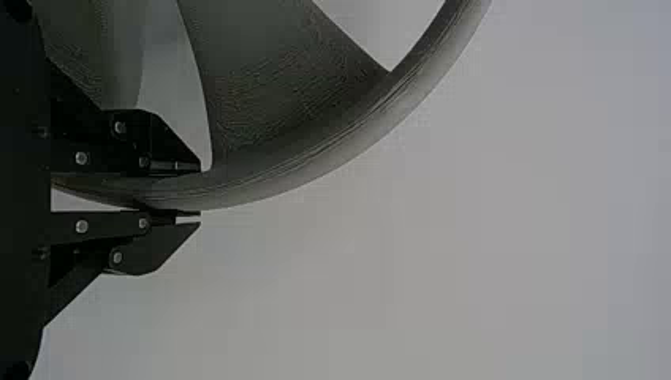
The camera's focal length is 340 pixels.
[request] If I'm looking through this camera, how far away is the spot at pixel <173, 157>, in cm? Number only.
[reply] 12.8
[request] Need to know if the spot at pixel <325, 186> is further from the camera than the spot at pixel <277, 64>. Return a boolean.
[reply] True
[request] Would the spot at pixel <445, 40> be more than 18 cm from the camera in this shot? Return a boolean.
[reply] False
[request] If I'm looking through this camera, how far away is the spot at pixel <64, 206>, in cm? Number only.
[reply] 21.7
